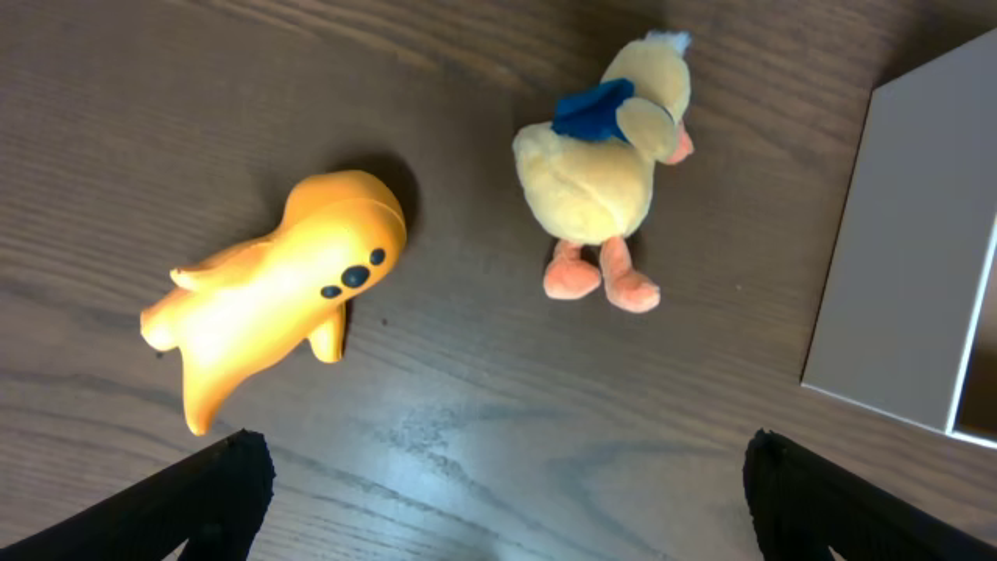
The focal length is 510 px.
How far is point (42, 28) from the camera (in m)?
0.30
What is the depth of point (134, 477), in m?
0.30
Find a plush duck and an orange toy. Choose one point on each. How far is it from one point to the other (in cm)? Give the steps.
Plush duck: at (589, 153), depth ≈ 24.3 cm
Orange toy: at (260, 298), depth ≈ 23.9 cm
Gap in the image plane ≈ 17.1 cm
Depth gap = 24.3 − 23.9 = 0.4 cm
Total distance = √(gap in the image plane² + depth gap²) = √(17.1² + 0.4²) = 17.1 cm
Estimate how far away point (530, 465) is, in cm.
30.4
